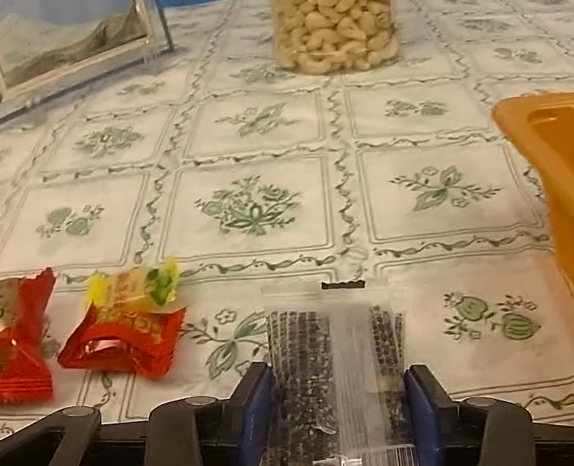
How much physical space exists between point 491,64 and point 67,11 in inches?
13.25

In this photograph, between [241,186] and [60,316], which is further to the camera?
[241,186]

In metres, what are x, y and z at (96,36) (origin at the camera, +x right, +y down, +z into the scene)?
(-0.159, -0.161, 0.422)

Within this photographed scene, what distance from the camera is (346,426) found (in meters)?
0.124

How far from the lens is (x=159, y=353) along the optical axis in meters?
0.201

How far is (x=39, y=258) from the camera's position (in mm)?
270

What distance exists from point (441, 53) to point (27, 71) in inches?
12.84

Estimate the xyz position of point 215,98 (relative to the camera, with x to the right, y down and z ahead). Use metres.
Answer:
(-0.051, -0.094, 0.385)

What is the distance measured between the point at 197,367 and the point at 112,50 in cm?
32.3

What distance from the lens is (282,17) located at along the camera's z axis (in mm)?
398

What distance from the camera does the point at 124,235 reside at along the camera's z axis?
275 mm

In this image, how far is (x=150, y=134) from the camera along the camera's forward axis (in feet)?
1.164

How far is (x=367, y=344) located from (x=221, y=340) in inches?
3.44

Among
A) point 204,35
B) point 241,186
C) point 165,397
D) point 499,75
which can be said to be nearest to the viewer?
point 165,397

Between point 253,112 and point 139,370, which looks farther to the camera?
point 253,112

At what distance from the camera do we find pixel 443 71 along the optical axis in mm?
385

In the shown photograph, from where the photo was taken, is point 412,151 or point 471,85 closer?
point 412,151

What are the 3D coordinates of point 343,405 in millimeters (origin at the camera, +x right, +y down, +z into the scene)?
(13, 41, 128)

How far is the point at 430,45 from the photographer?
427mm

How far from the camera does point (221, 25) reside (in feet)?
1.766

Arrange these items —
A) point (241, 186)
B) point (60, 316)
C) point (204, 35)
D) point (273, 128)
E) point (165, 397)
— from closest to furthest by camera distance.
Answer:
point (165, 397) < point (60, 316) < point (241, 186) < point (273, 128) < point (204, 35)

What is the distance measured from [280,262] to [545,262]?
0.116 m

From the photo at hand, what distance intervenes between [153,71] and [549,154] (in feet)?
1.164
